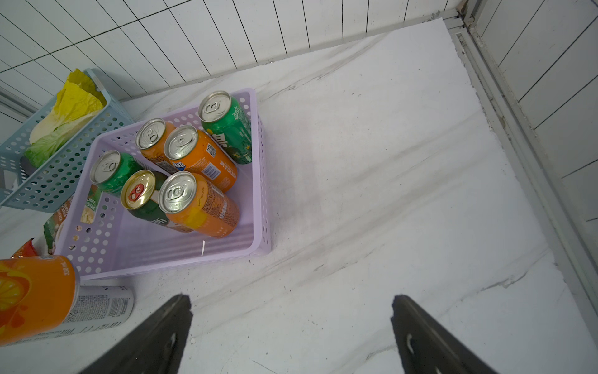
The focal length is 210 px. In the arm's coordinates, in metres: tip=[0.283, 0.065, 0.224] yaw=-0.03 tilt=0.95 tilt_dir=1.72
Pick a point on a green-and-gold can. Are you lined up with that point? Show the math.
Green-and-gold can: pixel (225, 120)
Going straight down, the gripper lands at: (329, 302)
Gap right in the picture ~ -0.124 m
Gap up in the picture ~ 0.216 m
Picture right, in the arm's axes = (cos(yaw), sin(yaw)) = (cos(-0.03), sin(-0.03)) = (1.000, -0.030)
Picture up, in the arm's axes = (-sin(yaw), cos(yaw)) = (0.030, 1.000)
Move = gap right * picture right + gap up * picture up = -0.124 * (1.000, -0.030) + 0.216 * (0.030, 1.000) = (-0.118, 0.220) m
Target = tip + move = (0.283, 0.065) + (-0.118, 0.220) = (0.165, 0.285) m
Length of the move = sqrt((-0.118)**2 + 0.220**2) = 0.250 m
Lined up (within 0.02 m)? 0.250 >= 0.02, so no
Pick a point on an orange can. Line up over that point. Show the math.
Orange can: pixel (194, 153)
Going straight down, the gripper lands at: (329, 302)
Gap right in the picture ~ -0.164 m
Gap up in the picture ~ 0.169 m
Picture right, in the arm's axes = (cos(yaw), sin(yaw)) = (cos(-0.03), sin(-0.03)) = (1.000, -0.030)
Picture up, in the arm's axes = (-sin(yaw), cos(yaw)) = (0.030, 1.000)
Move = gap right * picture right + gap up * picture up = -0.164 * (1.000, -0.030) + 0.169 * (0.030, 1.000) = (-0.159, 0.174) m
Target = tip + move = (0.283, 0.065) + (-0.159, 0.174) = (0.124, 0.239) m
Length of the move = sqrt((-0.159)**2 + 0.174**2) = 0.236 m
Already lined up (within 0.02 m)? 0.236 >= 0.02, so no
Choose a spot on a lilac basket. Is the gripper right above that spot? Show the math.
Lilac basket: pixel (121, 246)
Going straight down, the gripper lands at: (329, 302)
Gap right in the picture ~ -0.386 m
Gap up in the picture ~ 0.083 m
Picture right, in the arm's axes = (cos(yaw), sin(yaw)) = (cos(-0.03), sin(-0.03)) = (1.000, -0.030)
Picture up, in the arm's axes = (-sin(yaw), cos(yaw)) = (0.030, 1.000)
Move = gap right * picture right + gap up * picture up = -0.386 * (1.000, -0.030) + 0.083 * (0.030, 1.000) = (-0.384, 0.095) m
Target = tip + move = (0.283, 0.065) + (-0.384, 0.095) = (-0.101, 0.160) m
Length of the move = sqrt((-0.384)**2 + 0.095**2) = 0.396 m
Lined up (within 0.02 m)? 0.396 >= 0.02, so no
